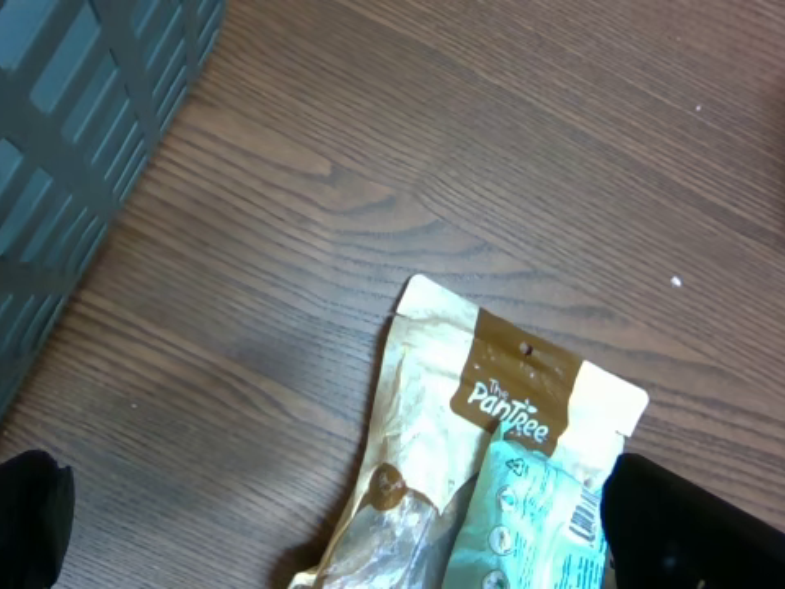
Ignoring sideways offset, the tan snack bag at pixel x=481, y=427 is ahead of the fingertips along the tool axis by 14.8 centimetres.
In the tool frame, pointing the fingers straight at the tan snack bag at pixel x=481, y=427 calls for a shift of 8.4 centimetres to the right and 11.1 centimetres down.
